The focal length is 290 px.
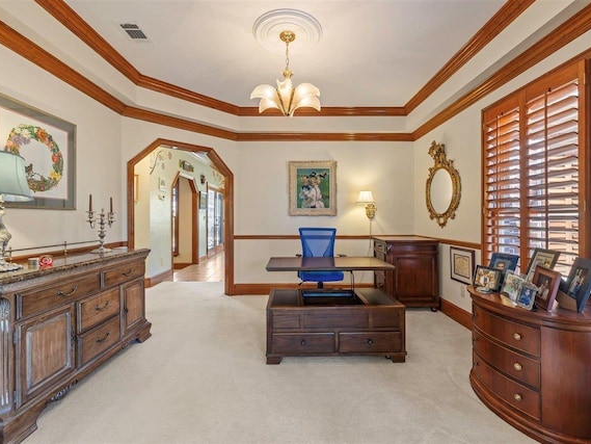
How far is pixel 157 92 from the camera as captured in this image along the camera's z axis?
153 inches

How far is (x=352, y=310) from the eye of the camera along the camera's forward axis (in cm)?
261

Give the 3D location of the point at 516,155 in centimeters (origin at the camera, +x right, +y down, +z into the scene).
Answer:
(200, -60, 265)

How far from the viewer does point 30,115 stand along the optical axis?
7.92 feet

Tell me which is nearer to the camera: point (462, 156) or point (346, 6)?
point (346, 6)

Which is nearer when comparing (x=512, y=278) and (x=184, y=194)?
(x=512, y=278)

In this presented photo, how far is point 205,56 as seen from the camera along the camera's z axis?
3.21 m

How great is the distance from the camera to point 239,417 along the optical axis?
6.23 ft

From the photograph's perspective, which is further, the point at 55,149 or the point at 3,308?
the point at 55,149

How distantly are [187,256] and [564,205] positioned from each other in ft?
25.6

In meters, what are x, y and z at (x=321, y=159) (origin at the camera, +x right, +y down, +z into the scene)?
(0.44, -1.05, 4.95)

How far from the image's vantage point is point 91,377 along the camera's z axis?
2374mm

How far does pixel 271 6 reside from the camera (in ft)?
7.98

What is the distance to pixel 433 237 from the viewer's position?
431 cm

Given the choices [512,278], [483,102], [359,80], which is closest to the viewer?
[512,278]

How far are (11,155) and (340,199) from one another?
404 centimetres

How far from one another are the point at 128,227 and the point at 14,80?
1995mm

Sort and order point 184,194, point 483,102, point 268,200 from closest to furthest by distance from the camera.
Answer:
point 483,102, point 268,200, point 184,194

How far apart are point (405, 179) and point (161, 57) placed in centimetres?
393

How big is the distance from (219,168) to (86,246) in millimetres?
2352

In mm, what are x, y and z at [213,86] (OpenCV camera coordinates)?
(-1116, -1837, 3973)

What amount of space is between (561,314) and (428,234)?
2879 mm

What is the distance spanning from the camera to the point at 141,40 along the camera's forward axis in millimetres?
2914
